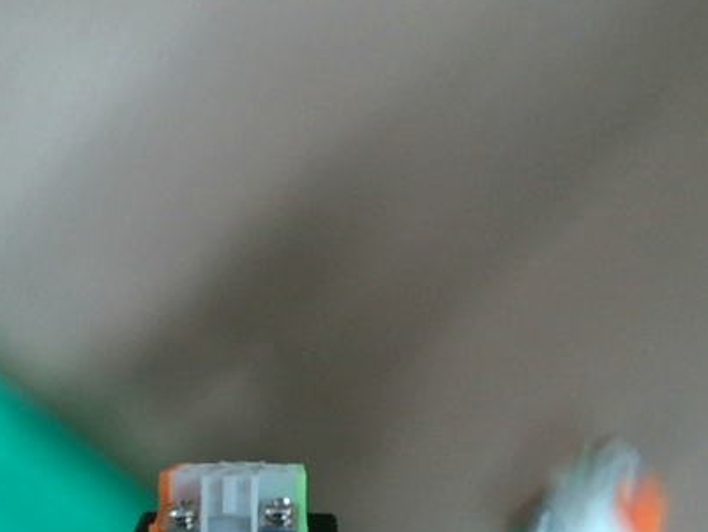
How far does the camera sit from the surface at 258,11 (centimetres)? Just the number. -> 23.7
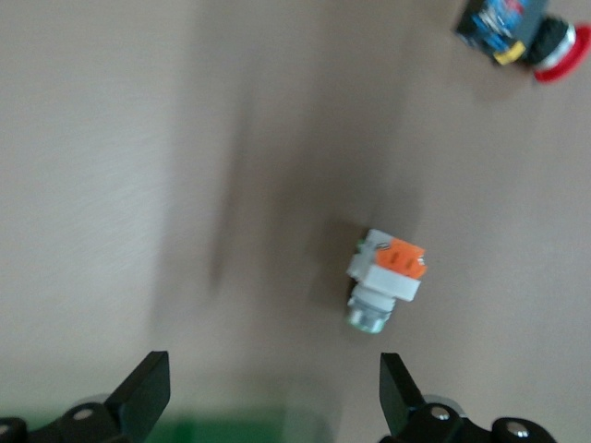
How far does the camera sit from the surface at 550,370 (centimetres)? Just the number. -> 31.1
